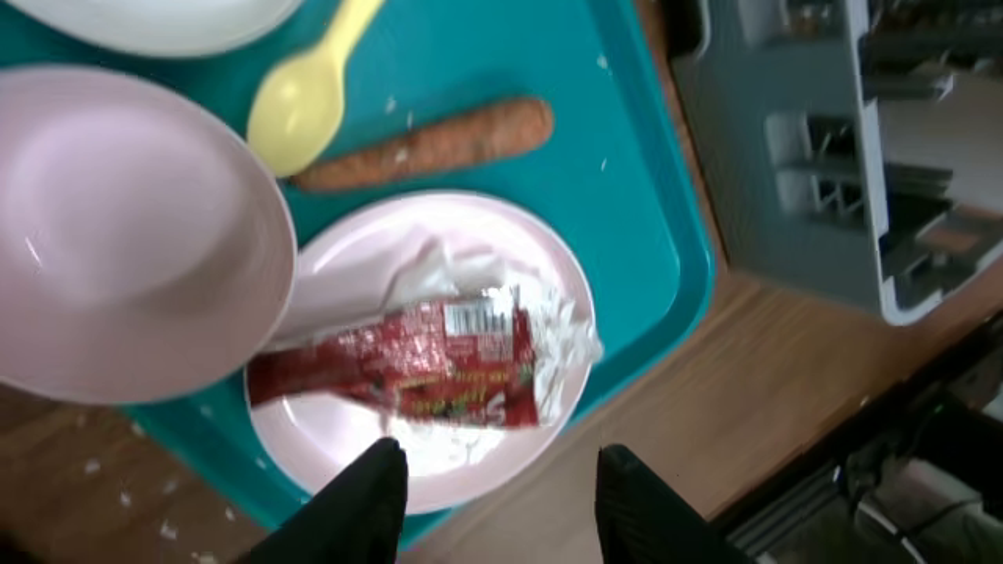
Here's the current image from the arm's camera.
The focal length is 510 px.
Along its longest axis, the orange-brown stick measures 4.8 in.
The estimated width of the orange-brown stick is 0.8 in.
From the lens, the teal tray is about 9.4 in away.
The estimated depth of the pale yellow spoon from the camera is 8.3 in.
